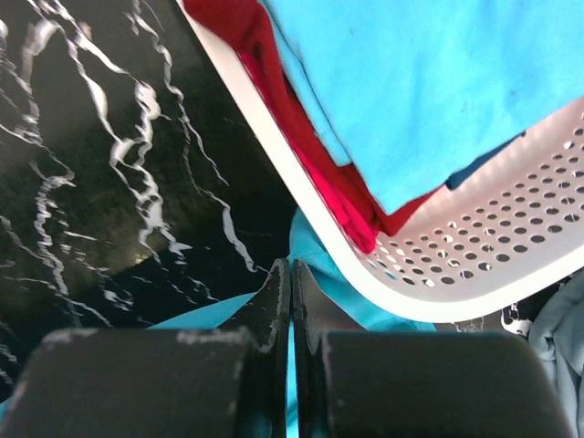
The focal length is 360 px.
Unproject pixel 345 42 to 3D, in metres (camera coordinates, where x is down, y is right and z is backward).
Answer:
(-0.078, 0.021, -0.153)

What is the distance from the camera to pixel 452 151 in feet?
0.568

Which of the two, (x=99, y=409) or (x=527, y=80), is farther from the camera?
(x=527, y=80)

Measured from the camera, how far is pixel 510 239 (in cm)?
20.8

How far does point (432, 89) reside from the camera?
0.166 metres

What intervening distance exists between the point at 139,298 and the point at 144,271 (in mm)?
20

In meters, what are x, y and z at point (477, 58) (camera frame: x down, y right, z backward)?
(-0.076, 0.084, -0.163)

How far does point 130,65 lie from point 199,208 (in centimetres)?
9.5

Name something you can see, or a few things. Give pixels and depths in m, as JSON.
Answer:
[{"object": "white basket", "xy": [474, 265], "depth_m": 0.202}, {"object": "bright blue t-shirt", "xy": [438, 91], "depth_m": 0.166}, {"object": "red t-shirt", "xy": [310, 155], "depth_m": 0.170}]

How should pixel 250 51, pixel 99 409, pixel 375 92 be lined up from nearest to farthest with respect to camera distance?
1. pixel 99 409
2. pixel 250 51
3. pixel 375 92

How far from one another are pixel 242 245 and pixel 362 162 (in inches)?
4.48

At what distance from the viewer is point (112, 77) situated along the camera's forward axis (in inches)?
8.35

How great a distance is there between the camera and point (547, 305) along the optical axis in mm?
290

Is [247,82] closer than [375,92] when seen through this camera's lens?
Yes

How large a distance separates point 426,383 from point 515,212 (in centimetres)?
23.3

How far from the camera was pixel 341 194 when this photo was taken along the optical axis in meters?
0.183

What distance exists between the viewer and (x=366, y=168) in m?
0.167

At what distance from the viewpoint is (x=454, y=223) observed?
0.246 metres
